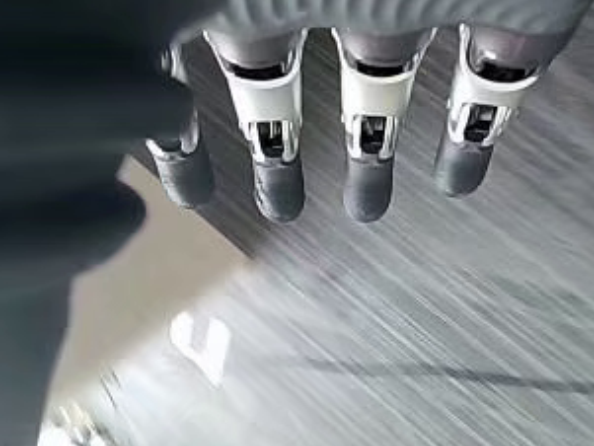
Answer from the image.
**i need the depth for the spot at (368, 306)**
44.9 inches

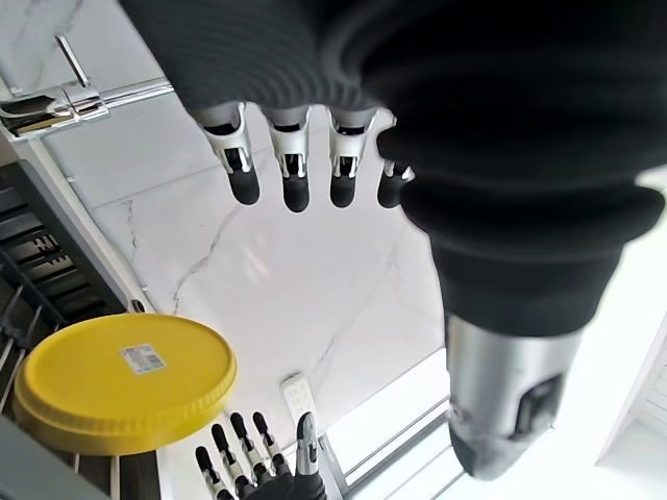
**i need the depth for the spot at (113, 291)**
17.2 inches

